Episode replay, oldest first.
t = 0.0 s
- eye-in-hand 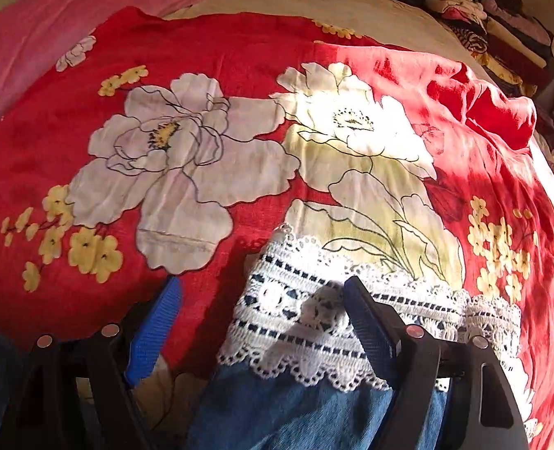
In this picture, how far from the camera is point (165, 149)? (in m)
It's roughly 0.152 m from the lens.
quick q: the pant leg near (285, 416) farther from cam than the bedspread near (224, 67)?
no
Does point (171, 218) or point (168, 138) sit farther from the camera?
I think point (168, 138).
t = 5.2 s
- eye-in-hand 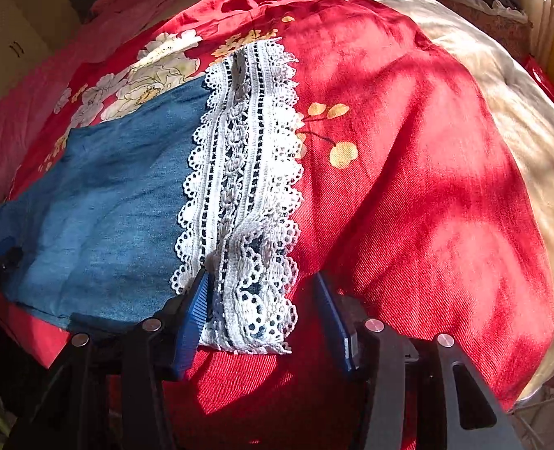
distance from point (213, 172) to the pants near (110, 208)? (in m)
Roughly 0.100 m.
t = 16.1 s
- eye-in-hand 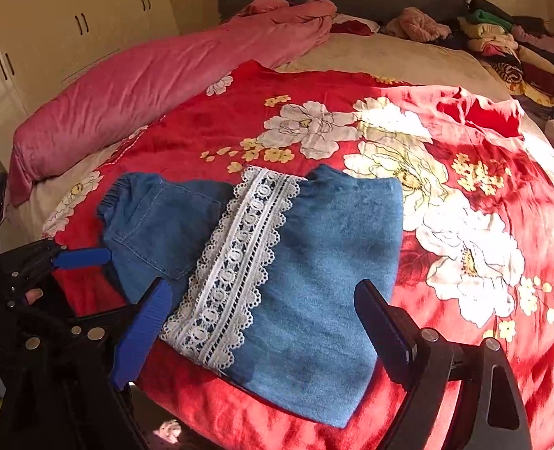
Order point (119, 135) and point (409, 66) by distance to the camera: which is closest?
Point (119, 135) is in front.
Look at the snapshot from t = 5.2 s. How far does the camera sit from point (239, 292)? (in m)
It's about 0.102 m away.
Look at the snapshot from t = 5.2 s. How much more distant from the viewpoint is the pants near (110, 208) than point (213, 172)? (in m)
Roughly 0.027 m.
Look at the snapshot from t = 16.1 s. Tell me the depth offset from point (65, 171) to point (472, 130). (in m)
My estimate is -0.131 m.
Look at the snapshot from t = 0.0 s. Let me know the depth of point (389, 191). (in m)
Estimated at 0.160 m.
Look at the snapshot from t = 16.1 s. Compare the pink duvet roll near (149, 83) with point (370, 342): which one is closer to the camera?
Point (370, 342) is the nearer one.
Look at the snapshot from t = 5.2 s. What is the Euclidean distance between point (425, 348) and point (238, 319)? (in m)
approx 0.073 m
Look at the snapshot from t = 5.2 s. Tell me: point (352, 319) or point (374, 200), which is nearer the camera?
The closer one is point (352, 319).
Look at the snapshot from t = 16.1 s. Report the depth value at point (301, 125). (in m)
Approximately 0.386 m.
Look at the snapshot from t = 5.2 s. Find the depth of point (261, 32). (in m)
It's roughly 0.253 m from the lens.
